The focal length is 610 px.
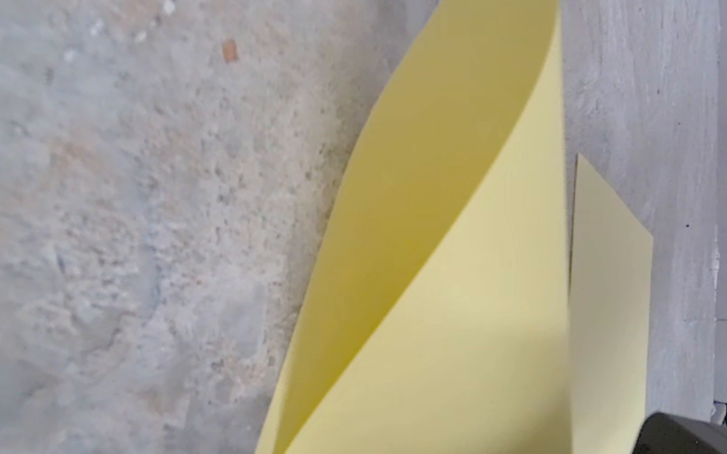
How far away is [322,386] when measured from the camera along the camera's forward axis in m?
0.092

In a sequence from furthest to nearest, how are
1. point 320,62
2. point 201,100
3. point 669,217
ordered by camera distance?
point 669,217, point 320,62, point 201,100

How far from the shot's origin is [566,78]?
0.222 m

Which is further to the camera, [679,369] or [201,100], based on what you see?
[679,369]

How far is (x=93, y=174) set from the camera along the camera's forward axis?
6.7cm

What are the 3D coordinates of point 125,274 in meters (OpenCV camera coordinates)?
(-0.029, 0.006, 0.070)

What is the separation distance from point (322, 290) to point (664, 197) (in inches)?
12.24

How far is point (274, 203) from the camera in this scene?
3.61 inches

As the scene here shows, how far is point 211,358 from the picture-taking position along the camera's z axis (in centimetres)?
7.9

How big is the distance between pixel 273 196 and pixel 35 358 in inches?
1.66

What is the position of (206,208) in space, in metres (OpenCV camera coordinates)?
(-0.022, -0.002, 0.081)

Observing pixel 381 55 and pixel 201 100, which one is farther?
pixel 381 55

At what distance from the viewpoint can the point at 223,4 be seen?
86 millimetres

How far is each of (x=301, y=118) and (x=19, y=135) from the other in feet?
0.153

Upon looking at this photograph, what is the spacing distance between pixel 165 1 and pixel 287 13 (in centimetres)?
2.4

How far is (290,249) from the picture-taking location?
9.4 centimetres

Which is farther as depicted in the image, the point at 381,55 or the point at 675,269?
the point at 675,269

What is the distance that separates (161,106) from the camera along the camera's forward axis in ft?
0.250

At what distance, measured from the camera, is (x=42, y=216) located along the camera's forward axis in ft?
0.202

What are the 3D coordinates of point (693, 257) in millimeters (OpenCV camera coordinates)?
(217, 24, 448)

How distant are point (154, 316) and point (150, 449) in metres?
0.016

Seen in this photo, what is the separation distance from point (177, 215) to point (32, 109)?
0.070 feet

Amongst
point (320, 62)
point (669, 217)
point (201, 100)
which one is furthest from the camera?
point (669, 217)
